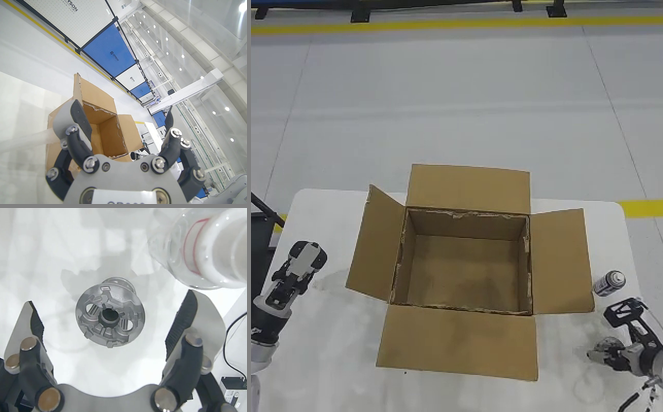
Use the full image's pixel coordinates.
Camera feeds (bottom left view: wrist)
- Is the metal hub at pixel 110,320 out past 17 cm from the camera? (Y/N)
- N
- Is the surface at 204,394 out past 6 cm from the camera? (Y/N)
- Y
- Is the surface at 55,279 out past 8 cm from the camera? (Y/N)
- Y
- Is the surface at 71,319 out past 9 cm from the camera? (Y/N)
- Y
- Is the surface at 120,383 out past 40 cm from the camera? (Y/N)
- N
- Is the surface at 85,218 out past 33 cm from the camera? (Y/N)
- N
